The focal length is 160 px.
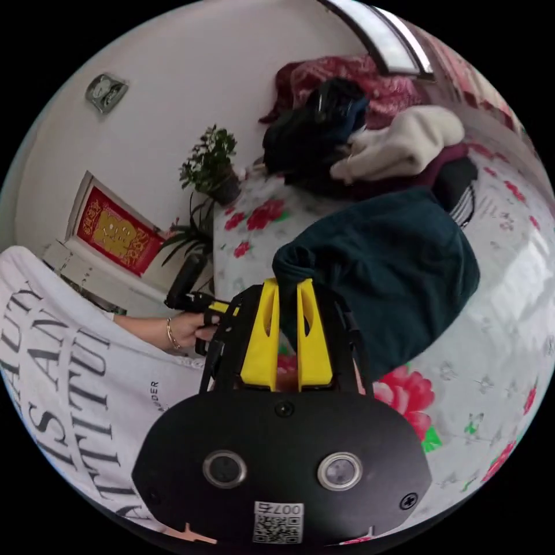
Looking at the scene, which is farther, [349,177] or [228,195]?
[228,195]

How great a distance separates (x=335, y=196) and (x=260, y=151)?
0.911m

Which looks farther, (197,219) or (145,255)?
(145,255)

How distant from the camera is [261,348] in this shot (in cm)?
7.1

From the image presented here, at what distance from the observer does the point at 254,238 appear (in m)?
0.558

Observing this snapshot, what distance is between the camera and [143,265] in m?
1.488

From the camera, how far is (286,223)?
0.513 meters

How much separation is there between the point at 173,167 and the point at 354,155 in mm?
1220

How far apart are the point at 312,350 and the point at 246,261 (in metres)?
0.477

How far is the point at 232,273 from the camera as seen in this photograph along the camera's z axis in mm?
523

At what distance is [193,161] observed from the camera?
0.624 m

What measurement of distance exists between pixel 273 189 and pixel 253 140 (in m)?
0.625

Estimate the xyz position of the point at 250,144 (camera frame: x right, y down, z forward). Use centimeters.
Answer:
(-20.7, -98.6, 89.2)

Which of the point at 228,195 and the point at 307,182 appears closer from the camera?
the point at 307,182

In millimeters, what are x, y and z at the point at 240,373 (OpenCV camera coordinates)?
(-16, 37, 61)

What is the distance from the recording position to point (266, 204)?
2.101ft

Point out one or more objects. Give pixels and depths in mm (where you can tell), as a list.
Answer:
- shirt [393, 271]
- potted plant [210, 165]: 641 mm

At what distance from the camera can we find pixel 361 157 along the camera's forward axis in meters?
0.265
